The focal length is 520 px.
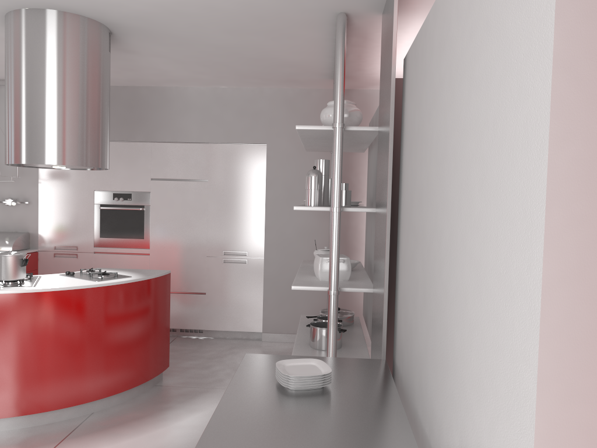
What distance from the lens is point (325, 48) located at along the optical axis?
151 inches

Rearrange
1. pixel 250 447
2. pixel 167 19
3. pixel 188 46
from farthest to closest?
pixel 188 46 → pixel 167 19 → pixel 250 447

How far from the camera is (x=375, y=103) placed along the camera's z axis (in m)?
5.20

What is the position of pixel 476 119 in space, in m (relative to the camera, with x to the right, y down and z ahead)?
(0.45, -0.26, 1.30)

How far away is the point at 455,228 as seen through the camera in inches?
57.9

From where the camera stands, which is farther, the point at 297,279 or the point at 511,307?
the point at 297,279

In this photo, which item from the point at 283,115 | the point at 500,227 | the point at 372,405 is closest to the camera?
the point at 500,227

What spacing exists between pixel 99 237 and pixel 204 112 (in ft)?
5.60

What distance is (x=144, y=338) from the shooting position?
12.5 feet

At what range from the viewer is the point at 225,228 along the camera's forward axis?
17.5ft

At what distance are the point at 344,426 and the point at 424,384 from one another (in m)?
0.32

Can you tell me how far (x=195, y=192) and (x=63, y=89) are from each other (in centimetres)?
221

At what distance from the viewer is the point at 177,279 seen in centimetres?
539

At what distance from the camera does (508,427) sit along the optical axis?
101cm

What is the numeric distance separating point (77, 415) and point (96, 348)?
453 millimetres

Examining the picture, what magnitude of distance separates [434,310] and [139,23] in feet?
9.02

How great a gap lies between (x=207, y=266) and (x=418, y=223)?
3.62 metres

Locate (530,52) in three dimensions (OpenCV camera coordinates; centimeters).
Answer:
(43, -32, 95)

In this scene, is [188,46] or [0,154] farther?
[0,154]

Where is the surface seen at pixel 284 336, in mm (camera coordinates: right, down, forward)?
(-147, 1164, 5334)

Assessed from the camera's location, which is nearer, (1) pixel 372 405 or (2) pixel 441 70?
(2) pixel 441 70

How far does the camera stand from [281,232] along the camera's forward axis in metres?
5.31

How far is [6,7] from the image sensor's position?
10.4 ft
